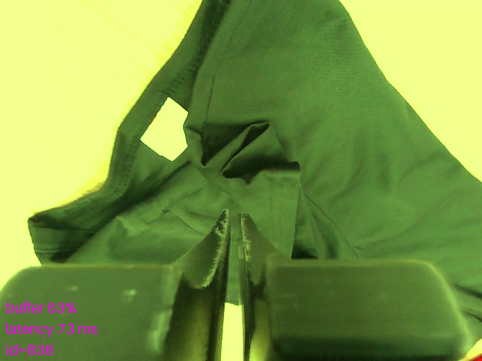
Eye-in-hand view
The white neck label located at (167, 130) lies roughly 6.3 cm from the fingertips.
